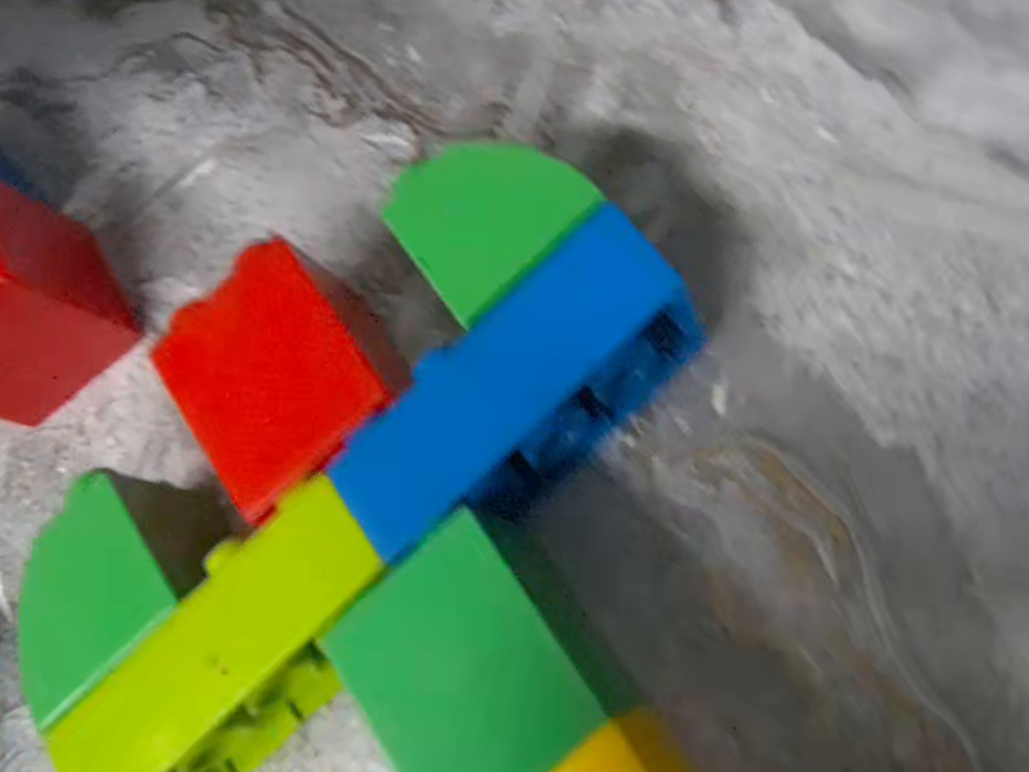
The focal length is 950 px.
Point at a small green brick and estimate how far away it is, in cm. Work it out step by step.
Position in the image: (468, 656)
Opposite edges: (388, 575), (548, 771)
Size in pixels = sqrt((548 - 388)**2 + (771 - 575)**2) = 253 px
True size ~ 3.9 cm
Depth = focal length * true size / size in pixels = 950 * 3.9 / 253 = 14.6 cm
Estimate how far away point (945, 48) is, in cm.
18.8
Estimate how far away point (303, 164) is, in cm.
21.2
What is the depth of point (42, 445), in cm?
21.0
